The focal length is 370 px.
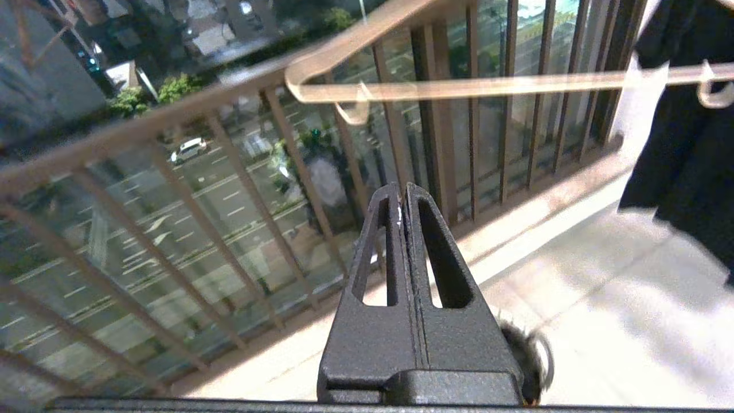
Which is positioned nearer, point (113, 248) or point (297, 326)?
point (113, 248)

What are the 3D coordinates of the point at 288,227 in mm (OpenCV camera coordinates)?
(-214, 41, 1011)

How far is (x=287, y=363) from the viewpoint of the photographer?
3.956 feet

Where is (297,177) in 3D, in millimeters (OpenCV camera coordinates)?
(-175, -87, 940)

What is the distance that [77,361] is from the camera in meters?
0.933

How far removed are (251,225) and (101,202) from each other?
32.2 centimetres

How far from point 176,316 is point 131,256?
239 millimetres

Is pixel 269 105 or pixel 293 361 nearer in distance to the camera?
pixel 269 105

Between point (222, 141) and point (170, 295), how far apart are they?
44.5cm

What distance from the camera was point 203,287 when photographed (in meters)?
0.987

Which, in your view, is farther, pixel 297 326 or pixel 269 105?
pixel 297 326

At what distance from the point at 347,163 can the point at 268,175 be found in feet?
0.683

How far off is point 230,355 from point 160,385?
21.0cm

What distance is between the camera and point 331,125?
903 millimetres

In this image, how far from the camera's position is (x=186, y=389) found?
115.4 cm

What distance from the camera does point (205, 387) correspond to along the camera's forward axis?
1.168 metres

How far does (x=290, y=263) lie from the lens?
3.529 feet

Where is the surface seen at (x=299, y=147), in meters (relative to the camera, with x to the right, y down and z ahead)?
(-0.162, -0.155, 0.895)

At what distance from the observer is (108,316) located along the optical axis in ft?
2.970

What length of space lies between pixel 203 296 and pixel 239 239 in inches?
7.85

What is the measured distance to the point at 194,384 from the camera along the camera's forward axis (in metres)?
1.154
